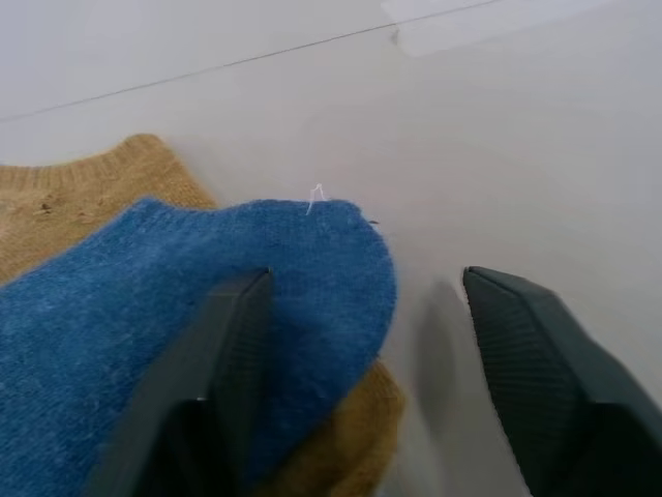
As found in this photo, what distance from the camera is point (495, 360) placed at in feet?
0.29

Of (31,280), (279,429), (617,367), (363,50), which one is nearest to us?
(617,367)

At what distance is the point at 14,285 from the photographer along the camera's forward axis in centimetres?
11.0

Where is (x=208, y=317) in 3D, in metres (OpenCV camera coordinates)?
(-0.021, 0.012, 0.071)

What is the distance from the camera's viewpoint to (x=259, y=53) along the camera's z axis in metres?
0.21

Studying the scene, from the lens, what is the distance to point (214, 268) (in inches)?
4.22

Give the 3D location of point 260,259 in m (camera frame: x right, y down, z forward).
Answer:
(-0.019, 0.003, 0.110)

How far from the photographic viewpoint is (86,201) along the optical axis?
14.5 cm

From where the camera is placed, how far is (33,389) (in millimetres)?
88

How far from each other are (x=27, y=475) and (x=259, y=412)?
0.04m

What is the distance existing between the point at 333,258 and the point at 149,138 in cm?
10.3

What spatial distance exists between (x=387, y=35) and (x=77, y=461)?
209mm

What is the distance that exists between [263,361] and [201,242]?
0.04 meters

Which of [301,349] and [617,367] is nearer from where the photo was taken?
[617,367]

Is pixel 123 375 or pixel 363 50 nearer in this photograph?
pixel 123 375

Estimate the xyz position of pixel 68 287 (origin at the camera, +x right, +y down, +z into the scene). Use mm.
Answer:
(-69, 10, 106)

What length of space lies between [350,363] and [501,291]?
1.45 inches

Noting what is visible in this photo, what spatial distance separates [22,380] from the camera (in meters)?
0.09

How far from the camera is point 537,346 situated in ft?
0.23

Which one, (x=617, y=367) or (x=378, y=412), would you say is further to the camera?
(x=378, y=412)

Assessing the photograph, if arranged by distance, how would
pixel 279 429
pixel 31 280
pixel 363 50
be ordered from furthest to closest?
pixel 363 50, pixel 31 280, pixel 279 429

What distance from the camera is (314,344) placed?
9.5 centimetres

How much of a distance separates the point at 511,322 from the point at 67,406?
0.307ft
